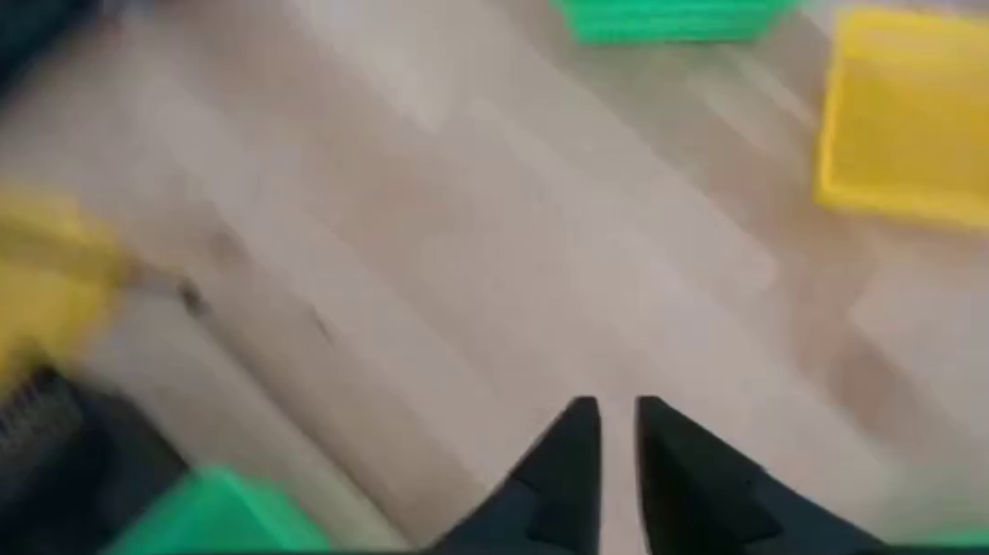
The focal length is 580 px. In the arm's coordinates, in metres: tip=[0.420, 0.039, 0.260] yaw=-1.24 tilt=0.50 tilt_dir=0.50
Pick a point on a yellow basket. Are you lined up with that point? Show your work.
Yellow basket: pixel (973, 100)
Spot straight below the gripper: (617, 407)
Offset right in the image ≈ 0.229 m
Offset up in the image ≈ 0.194 m
Image right, in the arm's axes = (cos(yaw), sin(yaw)) = (cos(-1.24), sin(-1.24)) = (0.325, -0.946)
Image up, in the arm's axes = (-sin(yaw), cos(yaw)) = (0.946, 0.325)
Move = offset right · image right + offset up · image up = 0.229 · (0.325, -0.946) + 0.194 · (0.946, 0.325) = (0.258, -0.154) m
New position = tip + move = (0.420, 0.039) + (0.258, -0.154) = (0.678, -0.115) m
Distance to move = √(0.258² + (-0.154)²) = 0.300 m
Lined up (within 0.02 m)? 0.300 ≥ 0.02, so no
